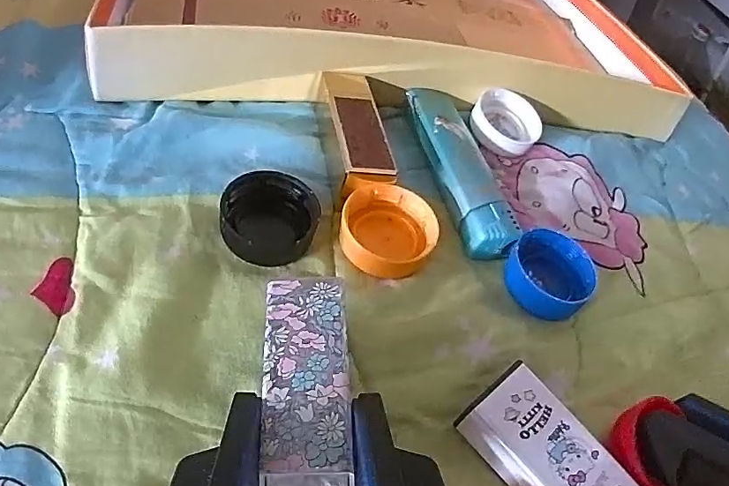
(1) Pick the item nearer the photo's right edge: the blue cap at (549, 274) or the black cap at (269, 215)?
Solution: the blue cap
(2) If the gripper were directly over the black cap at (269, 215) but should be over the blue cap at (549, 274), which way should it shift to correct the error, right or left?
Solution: right
